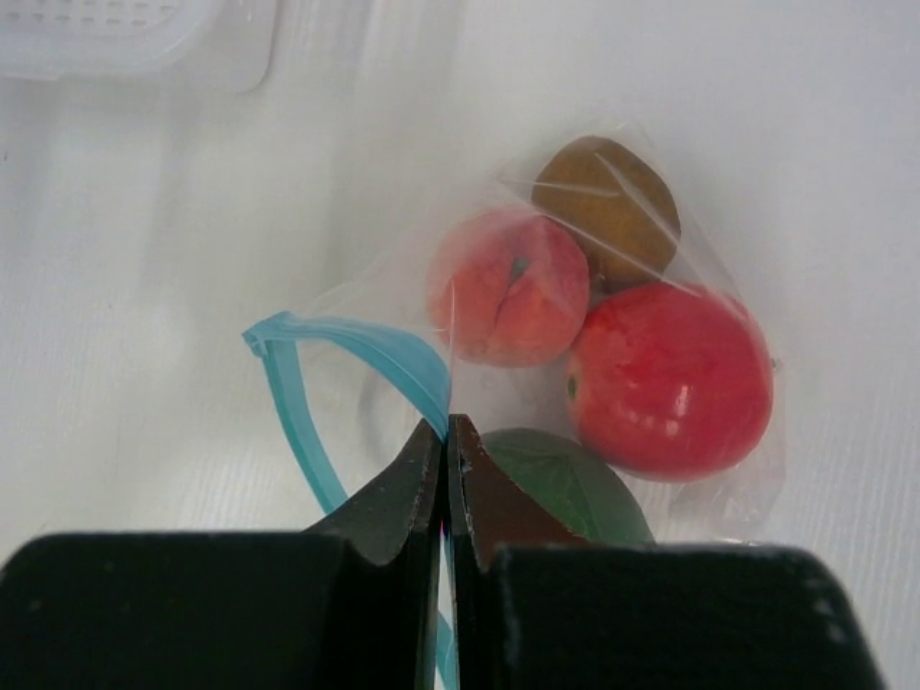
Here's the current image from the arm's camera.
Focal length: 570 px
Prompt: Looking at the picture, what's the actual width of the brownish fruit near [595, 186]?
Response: 0.042 m

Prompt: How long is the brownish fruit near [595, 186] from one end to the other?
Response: 0.066 m

